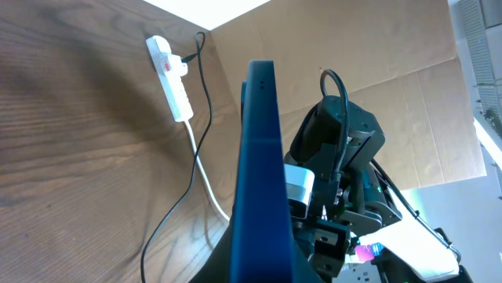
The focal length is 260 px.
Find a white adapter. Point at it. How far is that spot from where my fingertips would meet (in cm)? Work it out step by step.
Where the fingertips would meet: pixel (250, 232), depth ≈ 9.5 cm
White adapter: pixel (171, 69), depth ≈ 57.9 cm
Ahead = object depth − fingertip depth = 57.9 − 9.5 = 48.4 cm
Right of the fingertips ≈ -18.5 cm
Down from the fingertips ≈ -19.8 cm
Total distance = √(ahead² + right² + down²) = √(48.4² + (-18.5)² + (-19.8)²) = 55.5 cm
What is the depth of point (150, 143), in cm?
51.1
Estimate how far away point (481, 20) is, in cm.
237.7
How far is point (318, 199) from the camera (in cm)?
17.5
